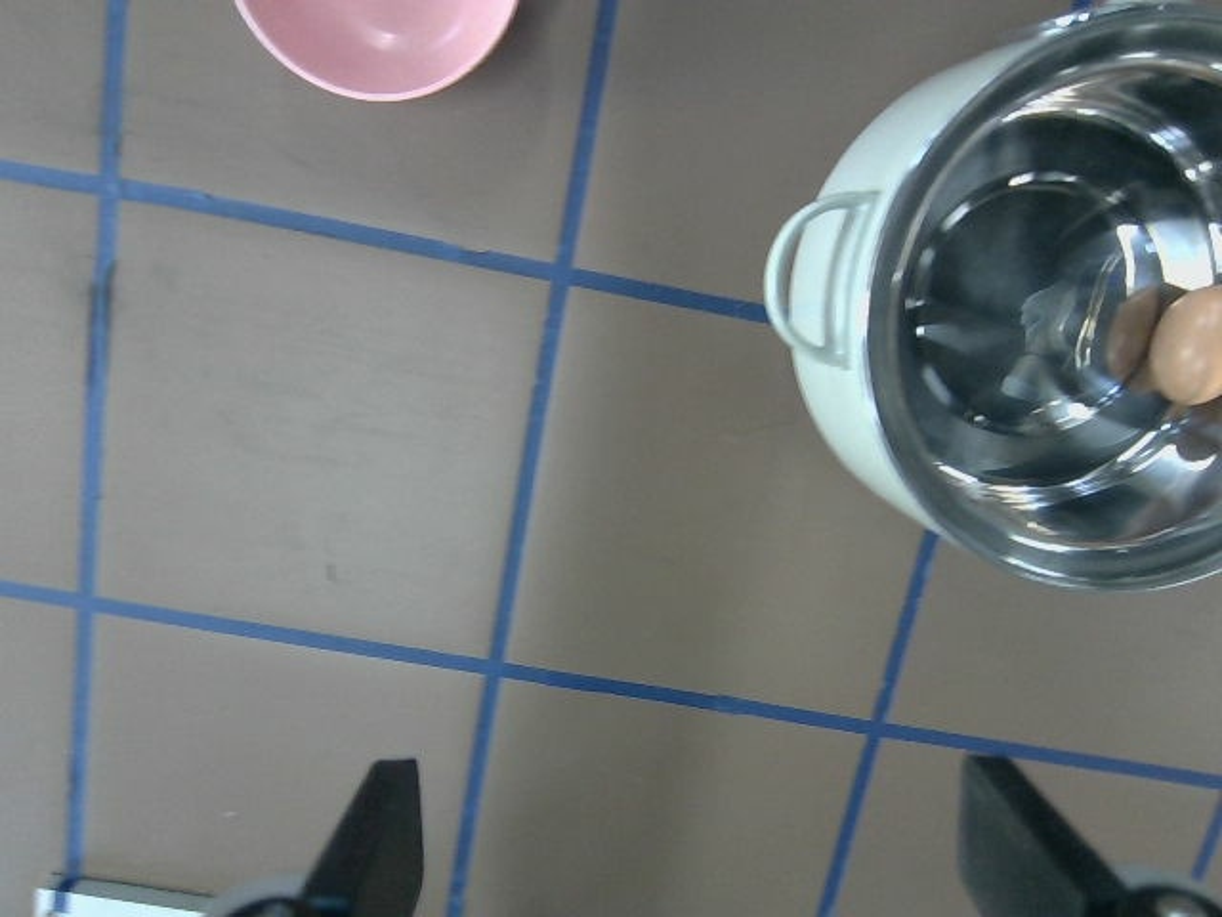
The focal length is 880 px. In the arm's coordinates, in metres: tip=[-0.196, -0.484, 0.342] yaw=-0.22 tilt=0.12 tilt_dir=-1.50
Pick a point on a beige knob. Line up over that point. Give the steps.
Beige knob: at (1186, 344)
Where the gripper would land: (617, 432)
Offset right in the image ≈ 0.263 m
Offset up in the image ≈ 0.053 m
Image right, in the arm's axes = (cos(yaw), sin(yaw)) = (cos(-0.22), sin(-0.22)) = (0.976, -0.218)
Image up, in the arm's axes = (-sin(yaw), cos(yaw)) = (0.218, 0.976)
Move = offset right × image right + offset up × image up = 0.263 × (0.976, -0.218) + 0.053 × (0.218, 0.976) = (0.268, -0.006) m
Target = tip + move = (-0.196, -0.484) + (0.268, -0.006) = (0.072, -0.490) m
Length of the move = √(0.268² + (-0.006)²) = 0.268 m
Lined up already (within 0.02 m)? 0.268 ≥ 0.02, so no
